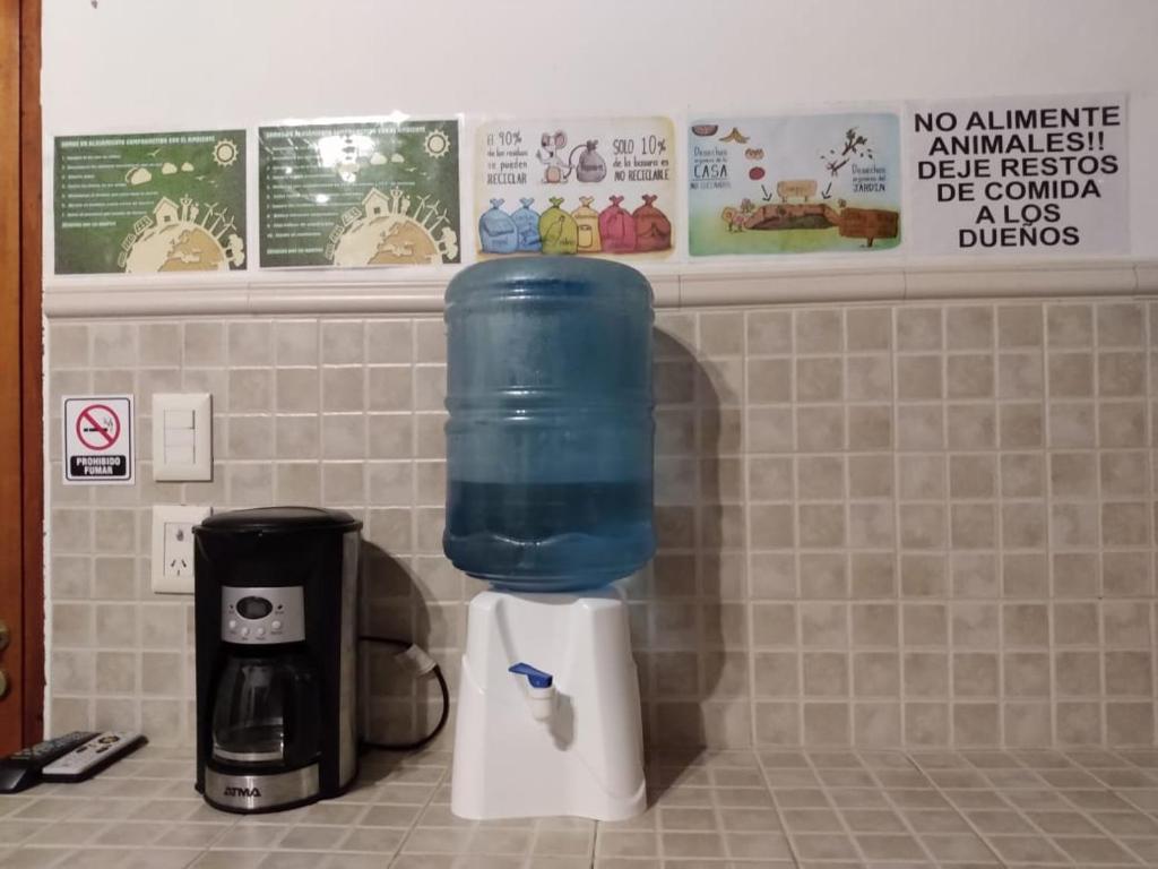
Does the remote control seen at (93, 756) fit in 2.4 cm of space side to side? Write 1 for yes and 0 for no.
0
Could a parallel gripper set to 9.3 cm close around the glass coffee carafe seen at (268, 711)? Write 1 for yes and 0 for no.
0
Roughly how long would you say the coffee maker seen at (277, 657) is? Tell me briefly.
close to 35 cm
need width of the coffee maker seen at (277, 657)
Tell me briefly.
Somewhere near 18 cm.
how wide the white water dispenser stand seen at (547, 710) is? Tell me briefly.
24 cm wide.
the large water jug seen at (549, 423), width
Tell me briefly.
24 cm or so.
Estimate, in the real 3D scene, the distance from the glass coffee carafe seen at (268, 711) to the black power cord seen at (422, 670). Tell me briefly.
Around 21 cm, point to point.
